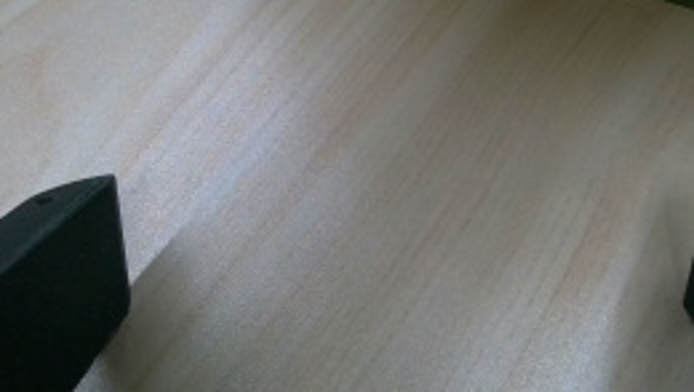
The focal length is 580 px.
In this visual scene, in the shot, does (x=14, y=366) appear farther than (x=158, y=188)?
No

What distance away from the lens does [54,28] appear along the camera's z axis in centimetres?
12.2

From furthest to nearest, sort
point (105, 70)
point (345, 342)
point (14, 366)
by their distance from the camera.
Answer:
1. point (105, 70)
2. point (345, 342)
3. point (14, 366)

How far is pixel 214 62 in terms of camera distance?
0.388ft

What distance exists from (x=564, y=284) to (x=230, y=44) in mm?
80

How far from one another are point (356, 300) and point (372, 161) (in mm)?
26

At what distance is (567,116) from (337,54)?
4.8 cm

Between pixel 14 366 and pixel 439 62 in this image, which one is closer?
pixel 14 366

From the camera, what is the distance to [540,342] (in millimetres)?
97

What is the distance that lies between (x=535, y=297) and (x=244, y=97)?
6.6 centimetres

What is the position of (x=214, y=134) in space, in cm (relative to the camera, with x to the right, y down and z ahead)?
(-2.5, -1.2, 11.2)

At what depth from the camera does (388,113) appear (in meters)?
0.11

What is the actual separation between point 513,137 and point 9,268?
86mm

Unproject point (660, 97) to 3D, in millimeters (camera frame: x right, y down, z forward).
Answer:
(63, -20, 115)

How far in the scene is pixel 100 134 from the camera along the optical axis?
11.2 centimetres

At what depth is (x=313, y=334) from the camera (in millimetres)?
98

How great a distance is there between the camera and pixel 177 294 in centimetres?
10.0

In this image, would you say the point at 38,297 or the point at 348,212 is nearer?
the point at 38,297

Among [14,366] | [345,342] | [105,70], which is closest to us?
[14,366]

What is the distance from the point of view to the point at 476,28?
0.12 metres

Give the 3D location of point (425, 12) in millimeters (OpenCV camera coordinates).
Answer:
(17, -40, 123)

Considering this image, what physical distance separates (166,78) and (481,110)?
0.209 ft

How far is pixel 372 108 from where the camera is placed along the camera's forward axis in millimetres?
114
